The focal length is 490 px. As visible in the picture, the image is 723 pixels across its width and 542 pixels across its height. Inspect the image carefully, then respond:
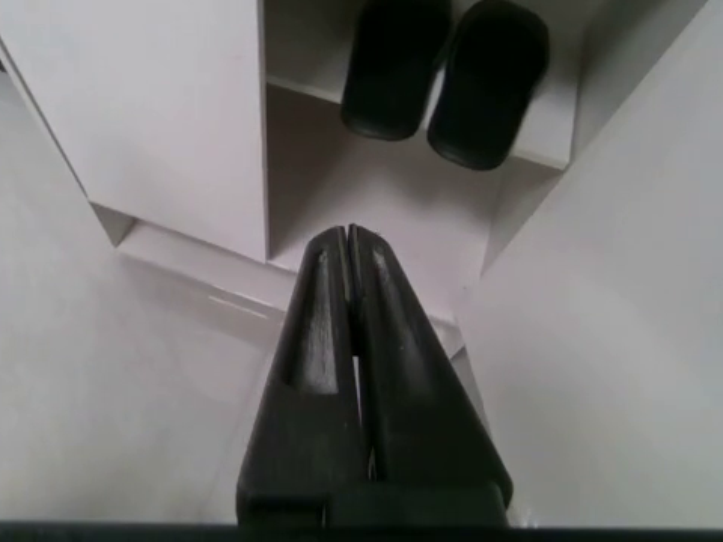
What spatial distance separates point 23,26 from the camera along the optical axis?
1.382 feet

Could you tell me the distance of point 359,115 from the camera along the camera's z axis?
0.435 m

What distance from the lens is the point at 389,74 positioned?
1.445 feet

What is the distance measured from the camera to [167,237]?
0.719 meters

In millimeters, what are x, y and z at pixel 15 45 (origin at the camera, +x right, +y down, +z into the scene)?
(-340, -222, 445)

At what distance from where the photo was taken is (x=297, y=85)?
0.446 m

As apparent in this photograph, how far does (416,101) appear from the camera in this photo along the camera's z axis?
1.441ft

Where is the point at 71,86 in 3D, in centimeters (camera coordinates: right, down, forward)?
(-29.8, -19.1, 47.3)

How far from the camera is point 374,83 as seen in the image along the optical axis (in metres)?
0.439

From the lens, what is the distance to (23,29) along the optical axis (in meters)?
0.424
